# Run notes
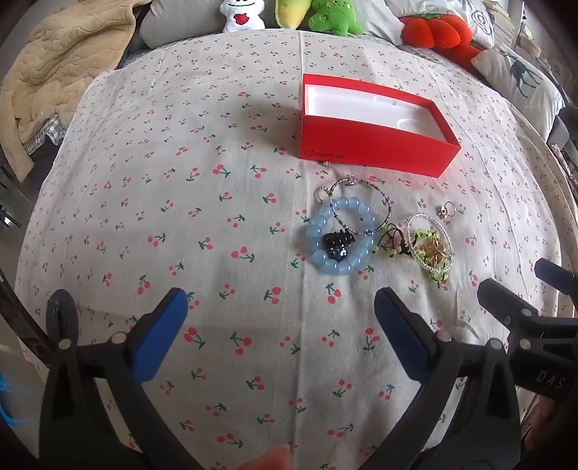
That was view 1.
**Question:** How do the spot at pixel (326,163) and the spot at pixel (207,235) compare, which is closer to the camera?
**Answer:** spot at pixel (207,235)

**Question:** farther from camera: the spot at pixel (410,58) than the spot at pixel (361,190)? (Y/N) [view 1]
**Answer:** Y

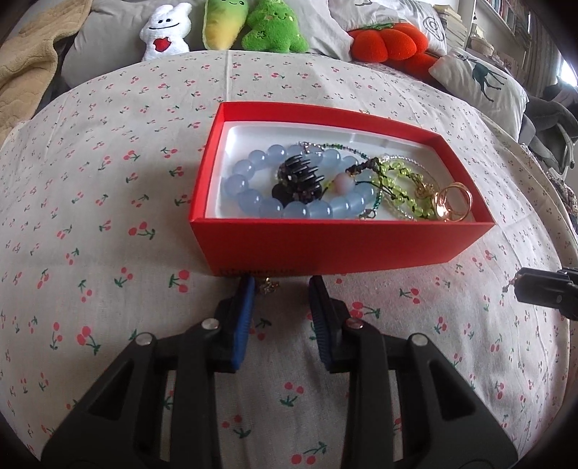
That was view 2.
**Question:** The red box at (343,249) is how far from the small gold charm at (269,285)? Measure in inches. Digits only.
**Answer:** 1.7

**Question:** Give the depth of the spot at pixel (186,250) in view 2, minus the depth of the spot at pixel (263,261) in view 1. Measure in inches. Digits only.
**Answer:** -2.0

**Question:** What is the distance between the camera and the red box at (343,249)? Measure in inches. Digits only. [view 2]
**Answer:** 3.8

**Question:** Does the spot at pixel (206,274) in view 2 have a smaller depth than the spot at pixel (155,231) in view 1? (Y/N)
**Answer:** Y

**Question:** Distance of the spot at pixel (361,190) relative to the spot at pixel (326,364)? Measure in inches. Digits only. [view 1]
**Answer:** 6.2

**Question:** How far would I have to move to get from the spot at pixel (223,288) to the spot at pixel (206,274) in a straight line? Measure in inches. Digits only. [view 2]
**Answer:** 0.5

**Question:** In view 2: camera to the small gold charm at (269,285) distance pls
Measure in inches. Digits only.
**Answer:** 4.6

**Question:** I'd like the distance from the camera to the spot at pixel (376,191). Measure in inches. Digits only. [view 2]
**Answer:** 4.4

